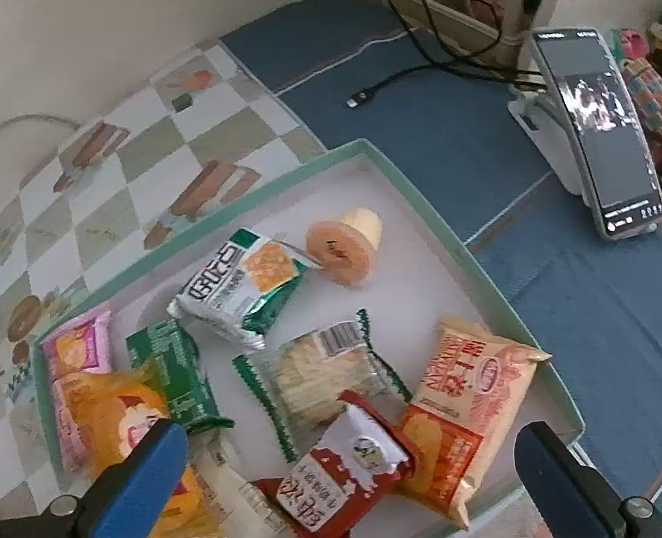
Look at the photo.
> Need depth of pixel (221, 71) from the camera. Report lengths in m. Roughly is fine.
0.37 metres.
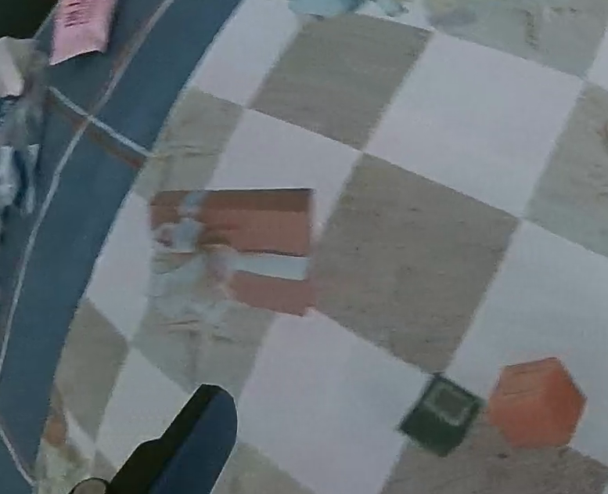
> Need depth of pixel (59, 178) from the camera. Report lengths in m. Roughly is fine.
0.28 metres.
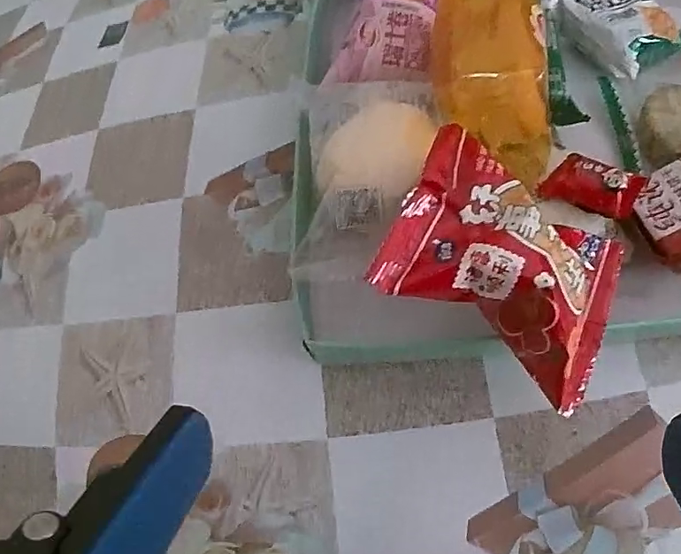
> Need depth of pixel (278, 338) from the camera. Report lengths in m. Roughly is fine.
0.23 metres.
